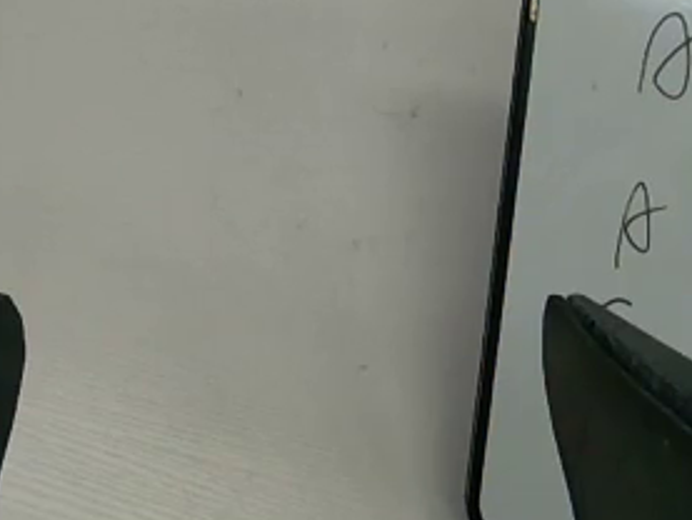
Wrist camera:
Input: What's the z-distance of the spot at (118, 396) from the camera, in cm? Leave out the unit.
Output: 44.6
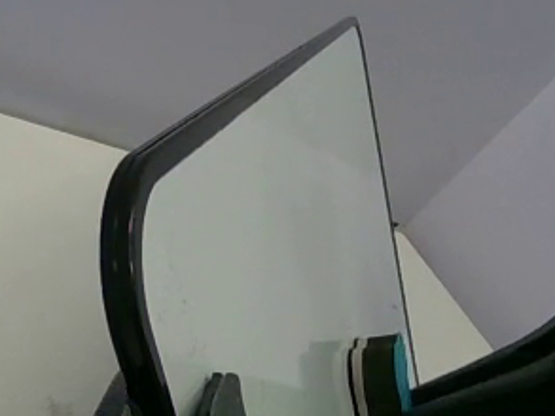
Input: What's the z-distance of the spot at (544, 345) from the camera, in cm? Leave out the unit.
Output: 31.9
